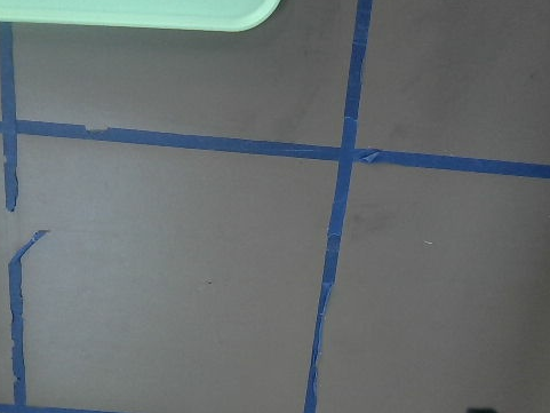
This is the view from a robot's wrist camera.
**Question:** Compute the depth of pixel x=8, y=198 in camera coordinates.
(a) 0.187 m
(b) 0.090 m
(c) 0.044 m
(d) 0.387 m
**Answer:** (d) 0.387 m

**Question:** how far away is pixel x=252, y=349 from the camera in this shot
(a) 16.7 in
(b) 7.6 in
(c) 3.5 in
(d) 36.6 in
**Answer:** (a) 16.7 in

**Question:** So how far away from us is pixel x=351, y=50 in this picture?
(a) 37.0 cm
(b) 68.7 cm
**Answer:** (a) 37.0 cm

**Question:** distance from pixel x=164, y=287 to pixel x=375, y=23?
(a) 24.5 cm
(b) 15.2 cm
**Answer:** (a) 24.5 cm

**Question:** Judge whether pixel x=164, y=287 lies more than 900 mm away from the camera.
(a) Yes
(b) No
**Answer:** (b) No

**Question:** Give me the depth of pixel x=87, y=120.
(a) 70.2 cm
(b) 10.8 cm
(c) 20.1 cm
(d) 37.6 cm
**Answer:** (d) 37.6 cm

